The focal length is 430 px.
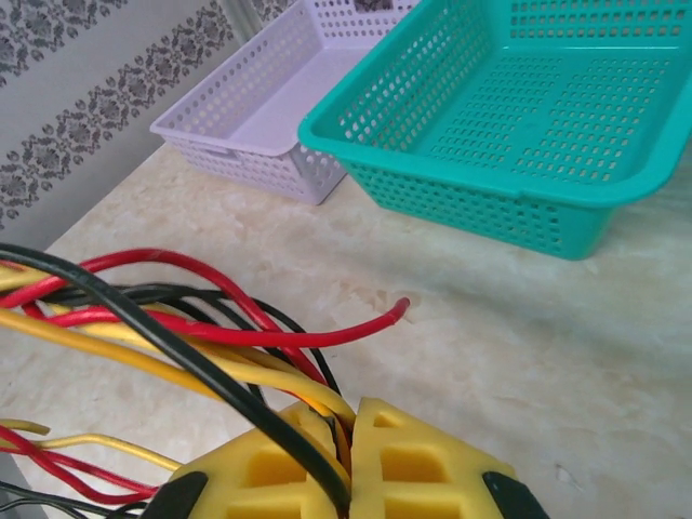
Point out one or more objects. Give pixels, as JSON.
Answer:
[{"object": "cables", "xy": [163, 325]}]

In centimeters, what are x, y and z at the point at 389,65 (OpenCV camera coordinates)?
(4.1, -18.9, 40.2)

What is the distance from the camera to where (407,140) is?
432 mm

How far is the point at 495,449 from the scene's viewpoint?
253mm

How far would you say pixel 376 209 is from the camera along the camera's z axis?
0.416m

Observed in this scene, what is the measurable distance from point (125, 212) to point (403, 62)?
1.360 ft

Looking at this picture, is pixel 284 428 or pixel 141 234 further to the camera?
pixel 141 234

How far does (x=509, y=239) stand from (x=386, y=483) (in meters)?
0.293

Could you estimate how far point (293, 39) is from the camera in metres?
0.648

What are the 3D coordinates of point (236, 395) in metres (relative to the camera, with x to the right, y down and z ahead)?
(-0.016, 0.019, 0.062)

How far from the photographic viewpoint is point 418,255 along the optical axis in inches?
14.29

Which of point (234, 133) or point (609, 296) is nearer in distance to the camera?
point (609, 296)

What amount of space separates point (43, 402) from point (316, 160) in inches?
13.79

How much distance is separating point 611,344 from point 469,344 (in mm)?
88

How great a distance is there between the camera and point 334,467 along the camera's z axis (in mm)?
64

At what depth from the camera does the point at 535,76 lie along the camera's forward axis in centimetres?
45.5

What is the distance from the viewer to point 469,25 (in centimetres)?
46.8

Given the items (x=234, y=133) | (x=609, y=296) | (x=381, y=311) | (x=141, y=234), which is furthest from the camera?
(x=234, y=133)
